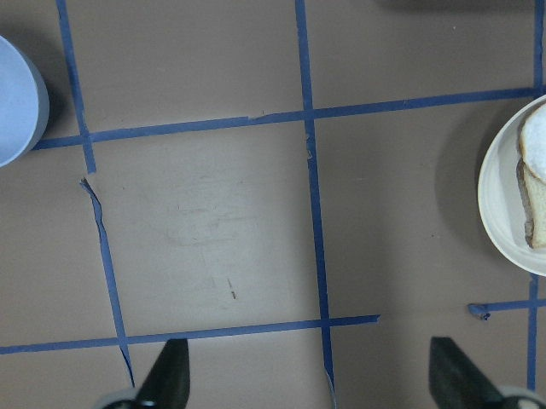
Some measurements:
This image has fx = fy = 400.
Is the surface at 273,397 or is the surface at 177,78 the farther one from the camera? -> the surface at 273,397
How far is the surface at 306,216 away from the surface at 273,397 (millimetres)? A rough figure will do. -> 231 mm
Could you tell me how far apart the surface at 293,215 and the surface at 334,302 really are (millimetres)? A rough figure will do. -> 115 mm
I need the actual distance from the surface at 250,259 to the surface at 450,271, not the on-screen one. In millimetres, please. A rough figure will do. -> 229 mm
Less than 900 mm between the lens and the surface at 306,216? True or false? -> true
